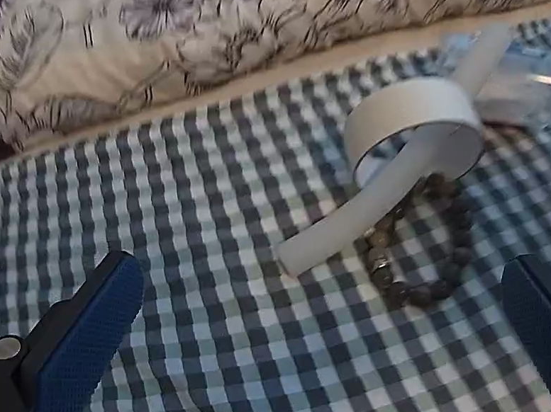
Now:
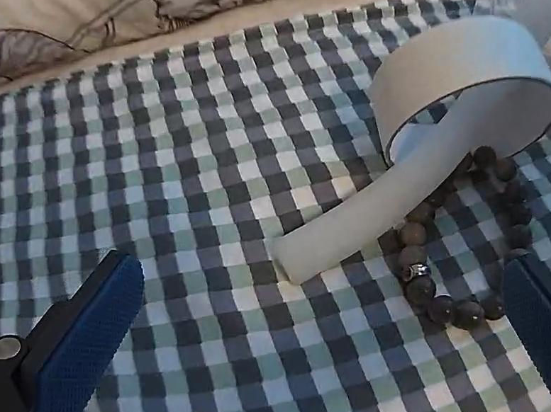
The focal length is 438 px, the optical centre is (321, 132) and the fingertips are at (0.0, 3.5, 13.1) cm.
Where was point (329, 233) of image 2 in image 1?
[317, 239]
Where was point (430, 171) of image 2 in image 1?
[391, 193]
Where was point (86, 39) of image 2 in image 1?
[130, 102]
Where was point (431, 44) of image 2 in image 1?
[384, 102]
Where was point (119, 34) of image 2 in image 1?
[155, 98]
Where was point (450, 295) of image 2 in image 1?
[406, 281]
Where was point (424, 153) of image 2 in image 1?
[385, 180]
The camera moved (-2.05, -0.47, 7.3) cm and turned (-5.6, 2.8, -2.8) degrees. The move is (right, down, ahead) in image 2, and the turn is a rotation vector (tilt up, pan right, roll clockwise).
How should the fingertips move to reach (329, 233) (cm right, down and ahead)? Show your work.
Same point in image 1: (317, 239)
Lens distortion: small
With the camera's turn undone = (317, 239) rotated by (5.6, -2.8, 2.8) degrees = (292, 194)
Shift in y = 194 - 233 = -39 px
Pixels from centre = 194 - 132 = 62 px
Depth = (focal length * move down - pixels from centre * move ahead) / shift = (438 * (-0.47) - 62 * 7.3) / (-39) = (-205.86 - 452.6) / (-39) = -658.46 / (-39) = 16.9 cm
Right of the camera = (x - centre x) * depth / focal length = (329 - 321) * 16.9 / 438 = 0.3 cm
Down from the camera = (y - centre y) * depth / focal length = (233 - 132) * 16.9 / 438 = 3.9 cm
From the fingertips = (right, down, depth) - fingertips = (0.3, 3.9, 16.9) - (0.0, 3.5, 13.1) = (0.3, 0.4, 3.8) cm
Between the fingers? no
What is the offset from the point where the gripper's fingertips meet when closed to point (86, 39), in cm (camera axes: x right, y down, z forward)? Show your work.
Same point in image 1: (130, 102)
Lens distortion: too large to triangulate
Estimated depth ≈ 23.7 cm
Right of the camera ≈ -14.4 cm
Down from the camera ≈ -5.7 cm
From the fingertips = (right, down, depth) - fingertips = (-14.4, -5.7, 23.7) - (0.0, 3.5, 13.1) = (-14.4, -9.2, 10.6) cm
Between the fingers? no
